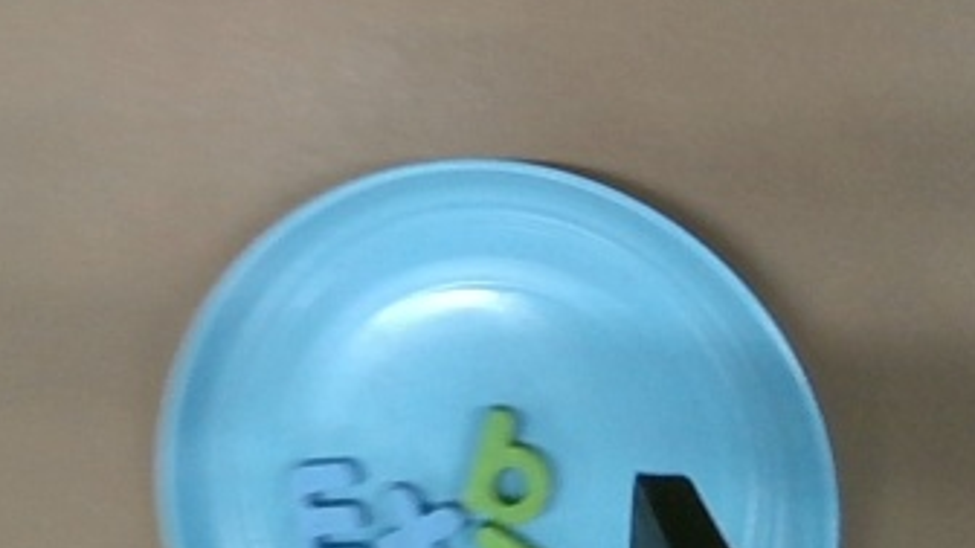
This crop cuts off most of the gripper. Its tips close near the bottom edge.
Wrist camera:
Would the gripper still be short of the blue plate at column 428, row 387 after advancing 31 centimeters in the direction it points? no
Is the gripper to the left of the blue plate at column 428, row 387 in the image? yes
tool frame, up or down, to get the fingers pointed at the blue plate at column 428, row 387 down
